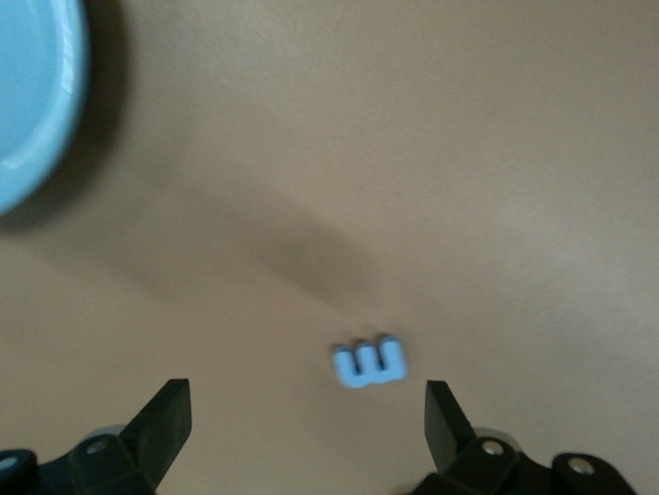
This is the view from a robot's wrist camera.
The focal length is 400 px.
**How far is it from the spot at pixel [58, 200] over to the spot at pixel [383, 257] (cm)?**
18.3 cm.

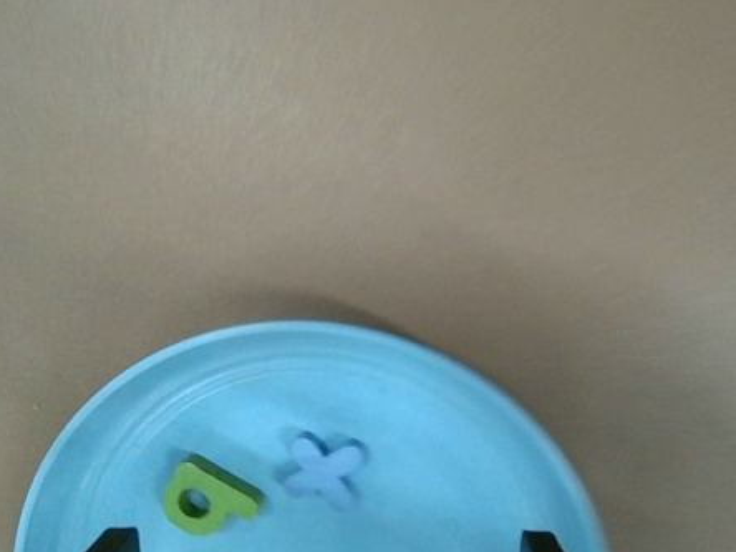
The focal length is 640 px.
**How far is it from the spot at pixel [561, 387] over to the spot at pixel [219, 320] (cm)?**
12.1 cm.

